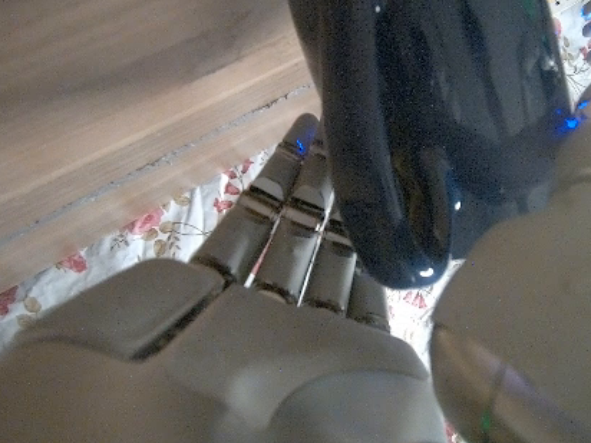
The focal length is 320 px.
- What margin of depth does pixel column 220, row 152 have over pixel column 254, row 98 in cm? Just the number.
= 12.9
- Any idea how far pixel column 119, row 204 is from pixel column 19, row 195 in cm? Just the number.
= 16.7
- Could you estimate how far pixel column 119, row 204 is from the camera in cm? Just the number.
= 38.6
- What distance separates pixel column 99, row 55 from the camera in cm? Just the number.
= 13.1
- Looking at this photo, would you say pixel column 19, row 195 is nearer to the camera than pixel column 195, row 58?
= No.
